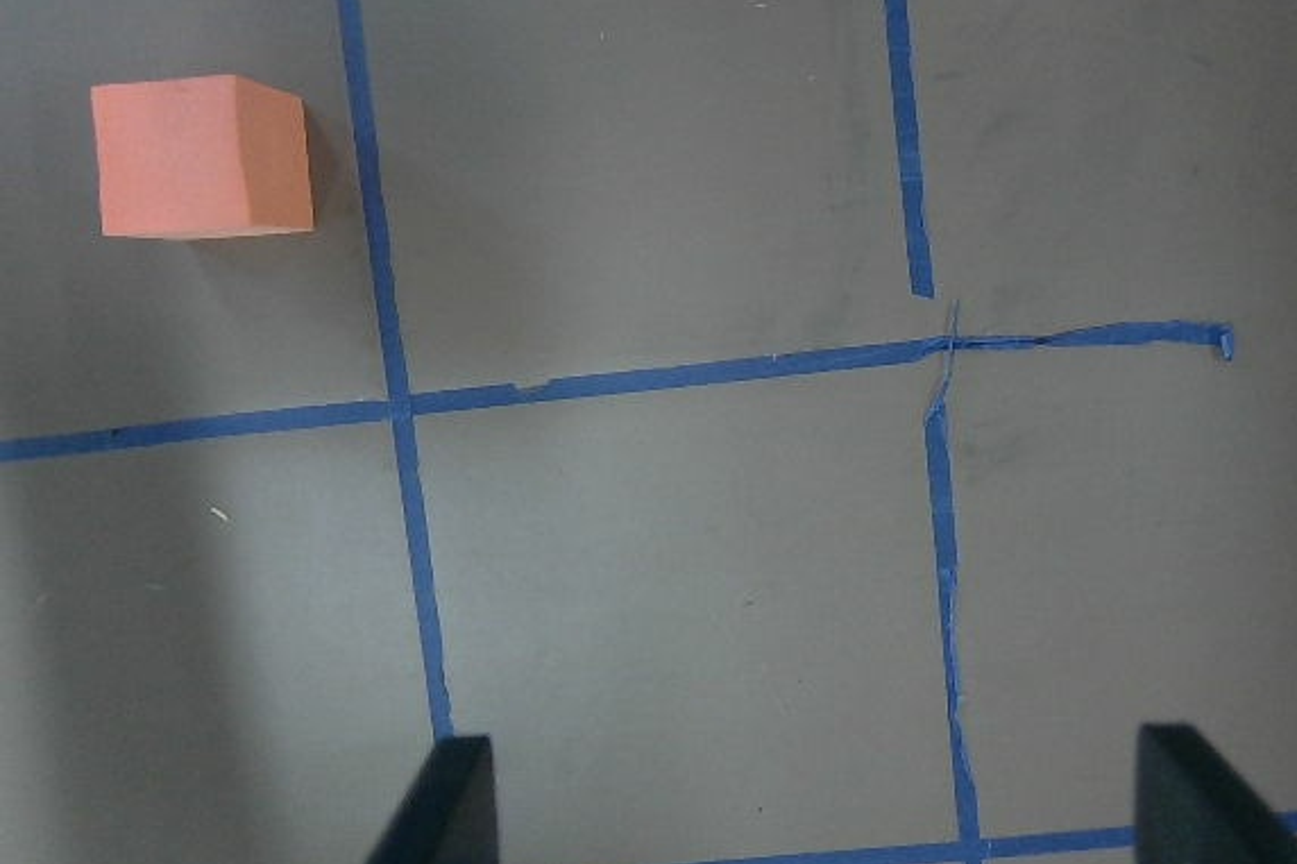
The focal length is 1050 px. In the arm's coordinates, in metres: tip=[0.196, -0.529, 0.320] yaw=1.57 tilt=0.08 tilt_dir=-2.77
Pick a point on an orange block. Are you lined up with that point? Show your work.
Orange block: pixel (205, 155)
Going straight down, the gripper lands at: (784, 478)
Error right in the image: about -0.229 m
Error up in the image: about 0.144 m
Image right, in the arm's axes = (cos(yaw), sin(yaw)) = (cos(1.57), sin(1.57)) = (0.001, 1.000)
Image up, in the arm's axes = (-sin(yaw), cos(yaw)) = (-1.000, 0.001)
Move = error right * image right + error up * image up = -0.229 * (0.001, 1.000) + 0.144 * (-1.000, 0.001) = (-0.144, -0.229) m
Goal = tip + move = (0.196, -0.529) + (-0.144, -0.229) = (0.052, -0.758) m
Length of the move = sqrt((-0.144)^2 + (-0.229)^2) = 0.271 m
Lined up (within 0.02 m)? 0.271 >= 0.02, so no
